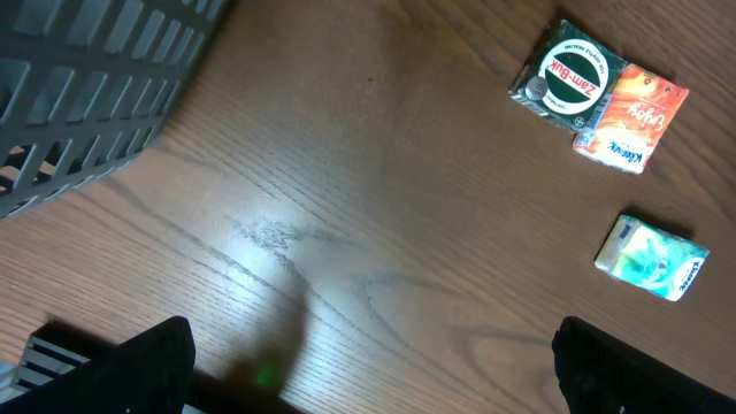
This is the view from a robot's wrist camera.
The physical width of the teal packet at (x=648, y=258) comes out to 5.1 centimeters.
